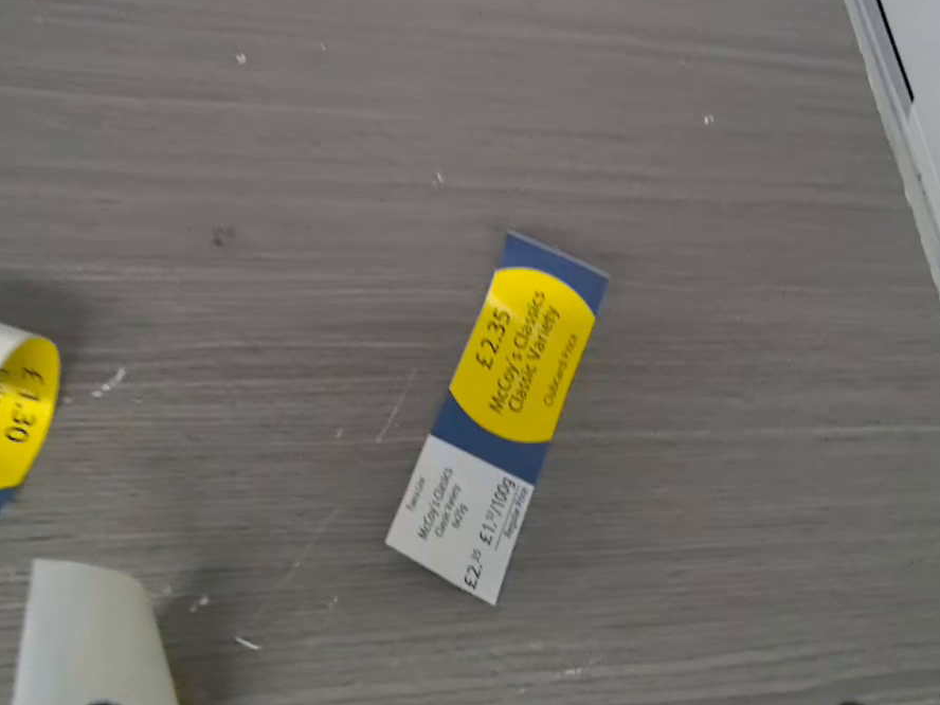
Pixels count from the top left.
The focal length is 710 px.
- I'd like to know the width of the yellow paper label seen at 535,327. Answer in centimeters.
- 3.8 centimeters
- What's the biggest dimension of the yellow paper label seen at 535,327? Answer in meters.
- 0.056 meters
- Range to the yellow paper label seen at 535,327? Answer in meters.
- 0.256 meters
